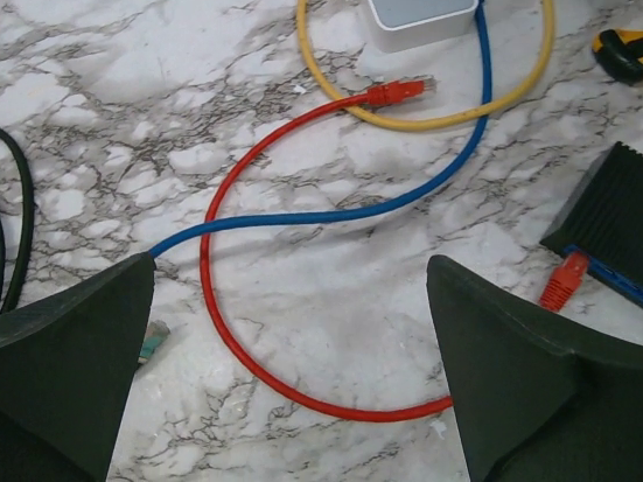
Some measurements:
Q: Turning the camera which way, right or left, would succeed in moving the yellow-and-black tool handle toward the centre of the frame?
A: Right.
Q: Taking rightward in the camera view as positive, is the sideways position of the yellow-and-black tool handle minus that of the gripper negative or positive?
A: Positive.
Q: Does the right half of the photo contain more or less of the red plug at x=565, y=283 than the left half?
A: More.
